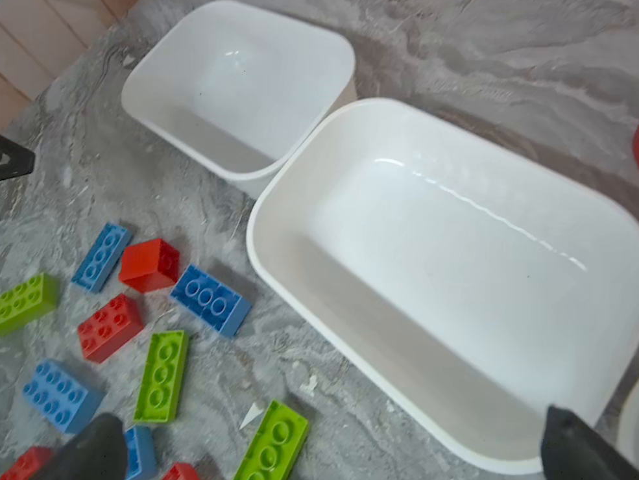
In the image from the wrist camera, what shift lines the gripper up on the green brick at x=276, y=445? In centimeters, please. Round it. 4 cm left; 20 cm down
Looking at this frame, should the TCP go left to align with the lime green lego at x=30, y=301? yes
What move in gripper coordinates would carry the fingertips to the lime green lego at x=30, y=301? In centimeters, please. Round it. 30 cm left; 19 cm down; 27 cm forward
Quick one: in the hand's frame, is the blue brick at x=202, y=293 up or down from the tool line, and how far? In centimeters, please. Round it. 15 cm down
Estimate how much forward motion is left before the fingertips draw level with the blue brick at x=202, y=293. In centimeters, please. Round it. 23 cm
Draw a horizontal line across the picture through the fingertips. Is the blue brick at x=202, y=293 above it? yes
